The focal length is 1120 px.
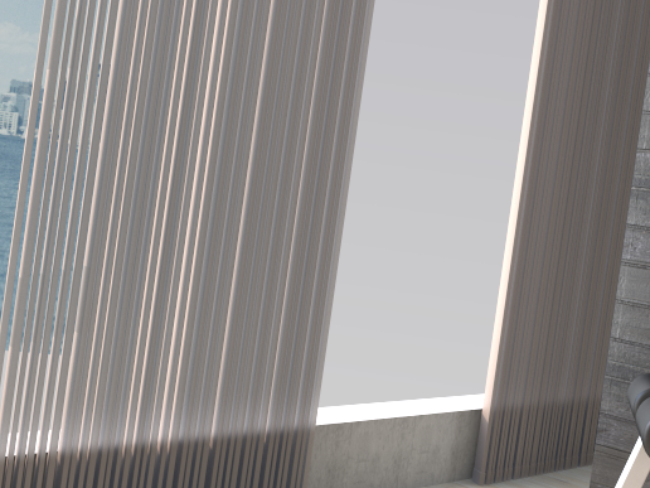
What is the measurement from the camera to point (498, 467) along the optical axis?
4152 millimetres

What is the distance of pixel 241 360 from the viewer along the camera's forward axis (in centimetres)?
313

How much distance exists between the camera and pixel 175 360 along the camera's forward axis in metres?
2.95

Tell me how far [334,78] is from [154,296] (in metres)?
0.84

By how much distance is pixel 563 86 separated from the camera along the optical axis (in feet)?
13.6

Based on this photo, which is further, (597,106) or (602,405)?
(597,106)

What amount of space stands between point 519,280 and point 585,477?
916 mm

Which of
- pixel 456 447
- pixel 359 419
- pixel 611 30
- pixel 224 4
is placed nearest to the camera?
pixel 224 4

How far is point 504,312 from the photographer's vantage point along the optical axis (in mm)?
4054

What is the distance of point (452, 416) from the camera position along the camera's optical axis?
404 centimetres

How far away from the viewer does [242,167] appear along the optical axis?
9.93ft

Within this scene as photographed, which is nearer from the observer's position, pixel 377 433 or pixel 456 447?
pixel 377 433

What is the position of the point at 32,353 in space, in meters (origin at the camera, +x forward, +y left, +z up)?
(2.66, 0.69, -0.26)

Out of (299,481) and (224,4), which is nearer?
(224,4)

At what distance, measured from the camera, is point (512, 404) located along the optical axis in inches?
165

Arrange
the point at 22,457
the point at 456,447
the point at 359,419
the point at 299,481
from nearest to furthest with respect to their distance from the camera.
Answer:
the point at 22,457 < the point at 299,481 < the point at 359,419 < the point at 456,447

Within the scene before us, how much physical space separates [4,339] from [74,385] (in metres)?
0.24

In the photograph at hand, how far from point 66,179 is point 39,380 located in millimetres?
475

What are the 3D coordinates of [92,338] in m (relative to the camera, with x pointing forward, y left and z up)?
(2.74, 0.57, -0.23)

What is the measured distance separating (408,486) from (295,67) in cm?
158

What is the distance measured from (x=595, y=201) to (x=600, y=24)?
692mm

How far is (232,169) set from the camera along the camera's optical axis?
3040mm

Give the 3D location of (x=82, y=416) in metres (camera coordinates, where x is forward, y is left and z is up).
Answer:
(2.75, 0.59, -0.42)
